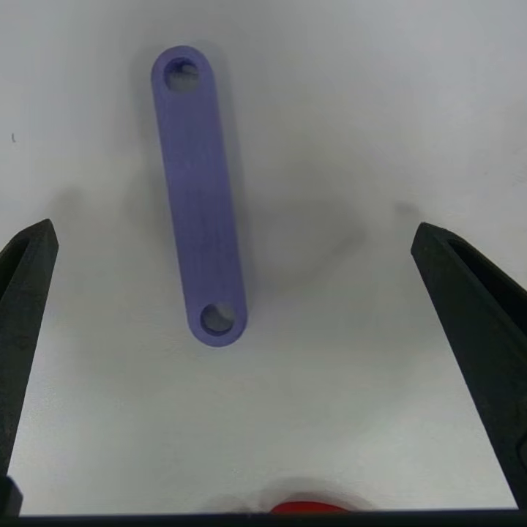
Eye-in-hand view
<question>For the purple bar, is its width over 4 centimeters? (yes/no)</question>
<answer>No</answer>
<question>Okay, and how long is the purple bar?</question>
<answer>8.8 centimeters</answer>
